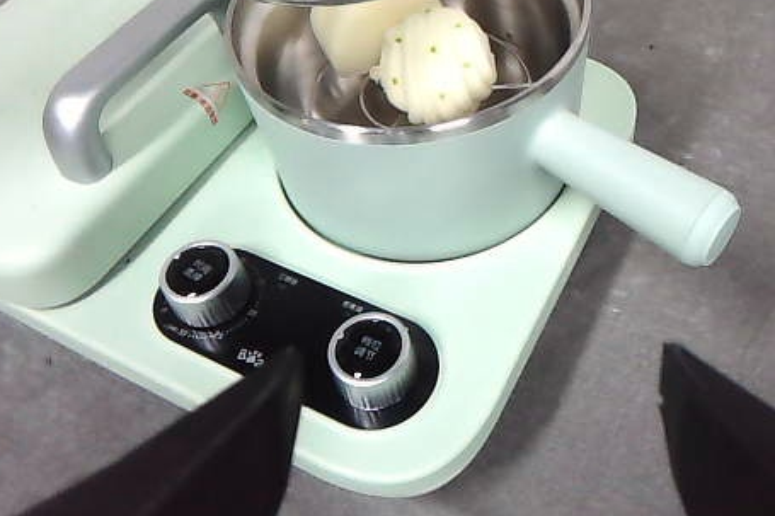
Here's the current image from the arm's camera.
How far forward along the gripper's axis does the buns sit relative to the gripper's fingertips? 24.0 cm
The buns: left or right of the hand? left
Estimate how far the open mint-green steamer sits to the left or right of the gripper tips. left 1.9 cm
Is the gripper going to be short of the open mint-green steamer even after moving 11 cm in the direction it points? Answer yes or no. yes
